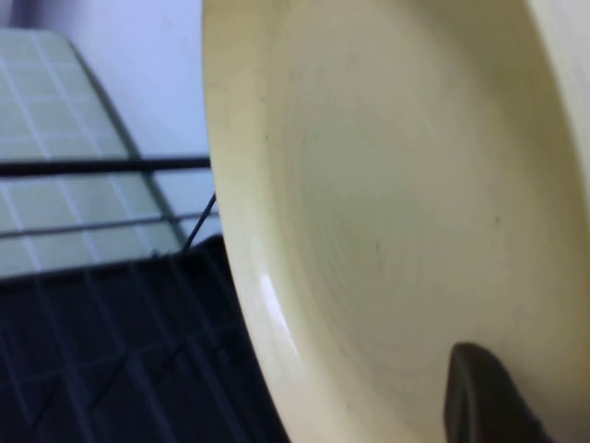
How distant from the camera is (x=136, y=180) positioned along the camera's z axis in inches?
16.70

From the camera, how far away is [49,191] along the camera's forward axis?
0.380m

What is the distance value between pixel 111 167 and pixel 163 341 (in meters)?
0.115

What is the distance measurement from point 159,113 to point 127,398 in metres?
0.251

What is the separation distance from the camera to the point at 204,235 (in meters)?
0.432

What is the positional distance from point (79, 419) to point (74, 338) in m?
0.048

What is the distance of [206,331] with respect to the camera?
0.362m

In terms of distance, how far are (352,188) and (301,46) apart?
48mm

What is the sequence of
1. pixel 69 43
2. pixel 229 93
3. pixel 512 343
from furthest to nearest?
1. pixel 69 43
2. pixel 229 93
3. pixel 512 343

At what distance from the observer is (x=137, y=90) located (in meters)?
0.487

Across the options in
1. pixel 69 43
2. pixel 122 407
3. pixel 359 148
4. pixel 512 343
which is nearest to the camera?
pixel 512 343

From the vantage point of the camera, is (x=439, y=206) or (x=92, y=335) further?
(x=92, y=335)

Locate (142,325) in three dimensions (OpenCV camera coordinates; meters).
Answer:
(-0.090, 0.060, 0.344)

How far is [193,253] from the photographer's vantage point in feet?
1.290

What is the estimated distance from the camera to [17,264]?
0.368 m

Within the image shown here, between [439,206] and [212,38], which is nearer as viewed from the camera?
[439,206]

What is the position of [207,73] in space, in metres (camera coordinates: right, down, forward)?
(-0.030, -0.058, 0.208)

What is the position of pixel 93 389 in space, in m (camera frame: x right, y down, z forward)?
(-0.106, 0.088, 0.307)

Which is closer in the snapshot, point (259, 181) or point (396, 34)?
point (396, 34)

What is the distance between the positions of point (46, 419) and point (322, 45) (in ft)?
0.766

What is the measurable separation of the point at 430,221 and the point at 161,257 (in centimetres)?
27.3

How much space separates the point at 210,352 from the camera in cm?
35.4

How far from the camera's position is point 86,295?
339 millimetres
